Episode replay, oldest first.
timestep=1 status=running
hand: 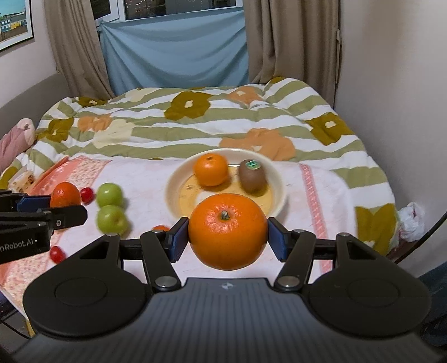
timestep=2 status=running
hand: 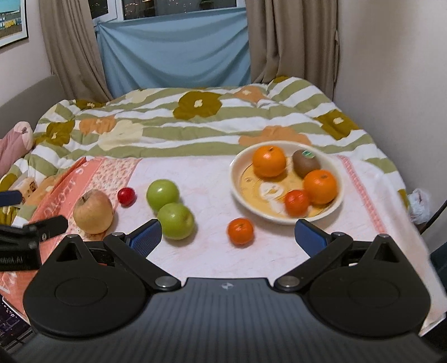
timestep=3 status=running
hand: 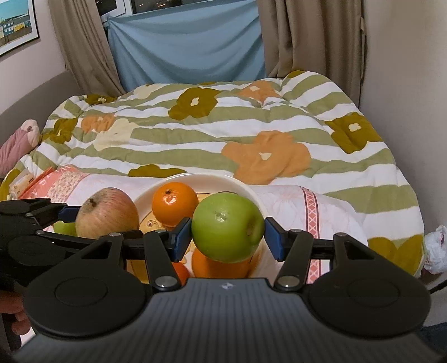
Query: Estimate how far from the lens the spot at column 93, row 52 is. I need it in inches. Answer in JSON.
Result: {"result_in": 44.7}
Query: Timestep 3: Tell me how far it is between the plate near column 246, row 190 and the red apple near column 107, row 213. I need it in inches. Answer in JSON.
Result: {"result_in": 6.6}
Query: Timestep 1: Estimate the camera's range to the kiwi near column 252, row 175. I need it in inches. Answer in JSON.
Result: {"result_in": 13.4}
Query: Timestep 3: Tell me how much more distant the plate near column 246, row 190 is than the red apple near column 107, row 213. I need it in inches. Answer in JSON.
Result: {"result_in": 3.9}
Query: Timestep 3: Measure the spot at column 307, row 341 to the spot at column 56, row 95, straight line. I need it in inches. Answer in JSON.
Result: {"result_in": 70.3}
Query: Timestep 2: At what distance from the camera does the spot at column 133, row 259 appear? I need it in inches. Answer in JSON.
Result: {"result_in": 2.7}
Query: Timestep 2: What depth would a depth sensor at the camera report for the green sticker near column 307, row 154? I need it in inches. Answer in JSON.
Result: {"result_in": 14.1}
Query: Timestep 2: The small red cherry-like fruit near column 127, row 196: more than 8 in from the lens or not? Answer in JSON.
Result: {"result": true}
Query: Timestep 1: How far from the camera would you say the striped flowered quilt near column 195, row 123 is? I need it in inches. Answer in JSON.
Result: {"result_in": 36.2}
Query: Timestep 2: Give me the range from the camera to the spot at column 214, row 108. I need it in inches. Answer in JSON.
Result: {"result_in": 37.4}
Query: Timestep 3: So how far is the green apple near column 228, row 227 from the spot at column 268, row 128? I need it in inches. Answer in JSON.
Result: {"result_in": 26.1}
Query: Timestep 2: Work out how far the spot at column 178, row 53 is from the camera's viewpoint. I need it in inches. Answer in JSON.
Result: {"result_in": 52.7}
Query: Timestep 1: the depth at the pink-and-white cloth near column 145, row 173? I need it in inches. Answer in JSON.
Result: {"result_in": 16.5}
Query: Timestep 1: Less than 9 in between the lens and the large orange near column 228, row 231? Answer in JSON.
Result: {"result": true}
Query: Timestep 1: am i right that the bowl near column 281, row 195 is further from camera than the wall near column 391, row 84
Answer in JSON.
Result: {"result": false}
